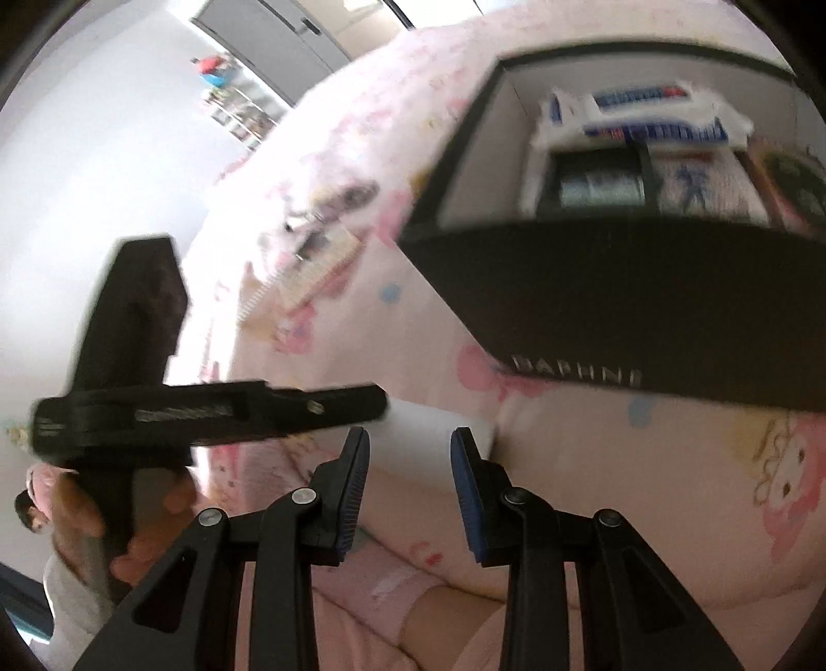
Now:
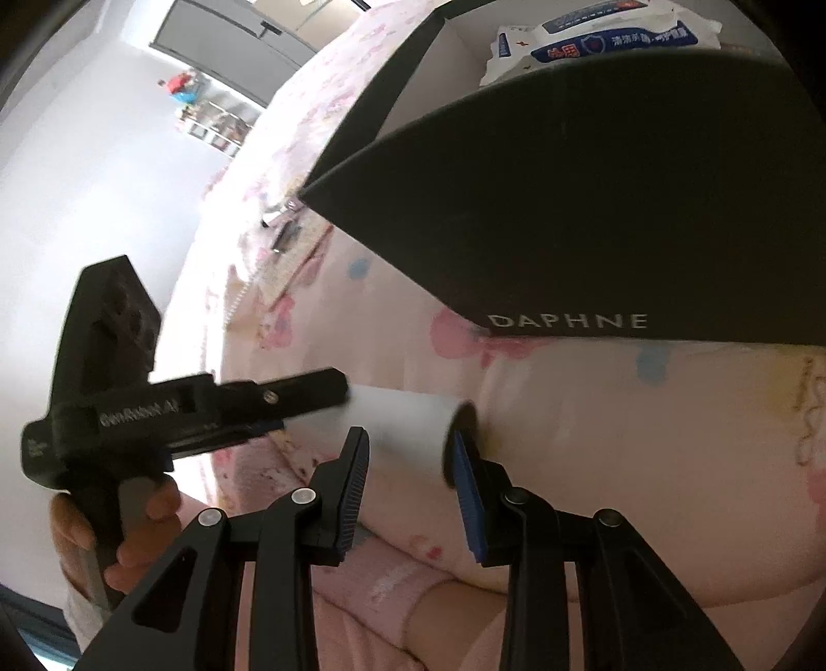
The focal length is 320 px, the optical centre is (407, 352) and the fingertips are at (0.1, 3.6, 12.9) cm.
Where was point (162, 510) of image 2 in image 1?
[180, 504]
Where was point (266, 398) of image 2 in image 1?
[310, 408]
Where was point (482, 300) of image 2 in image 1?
[513, 340]
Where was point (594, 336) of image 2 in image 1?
[596, 385]
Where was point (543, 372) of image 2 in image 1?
[551, 410]
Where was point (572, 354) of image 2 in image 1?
[576, 398]
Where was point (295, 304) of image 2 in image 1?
[317, 314]
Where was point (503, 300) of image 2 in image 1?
[529, 346]
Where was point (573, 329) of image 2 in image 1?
[581, 379]
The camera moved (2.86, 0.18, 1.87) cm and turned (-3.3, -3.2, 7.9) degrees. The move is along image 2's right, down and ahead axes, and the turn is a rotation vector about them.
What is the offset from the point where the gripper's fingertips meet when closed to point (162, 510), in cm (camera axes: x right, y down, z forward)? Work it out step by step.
Match in image 1: (180, 504)
Lens distortion: too large to triangulate
Estimated depth ≈ 10.9 cm
Right of the camera ≈ -12.3 cm
Down from the camera ≈ 7.9 cm
From the fingertips = (right, down, depth) - fingertips = (-12.3, 7.9, 10.9) - (0.1, 3.6, 12.9) = (-12.4, 4.3, -2.0) cm
Would the fingertips close on that exact spot? no
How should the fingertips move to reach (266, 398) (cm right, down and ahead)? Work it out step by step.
Match in image 1: (310, 408)
Lens distortion: too large to triangulate
Estimated depth ≈ 12.3 cm
Right of the camera ≈ -5.9 cm
Down from the camera ≈ 1.9 cm
From the fingertips = (right, down, depth) - fingertips = (-5.9, 1.9, 12.3) - (0.1, 3.6, 12.9) = (-6.0, -1.7, -0.6) cm
Would the fingertips close on that exact spot? no
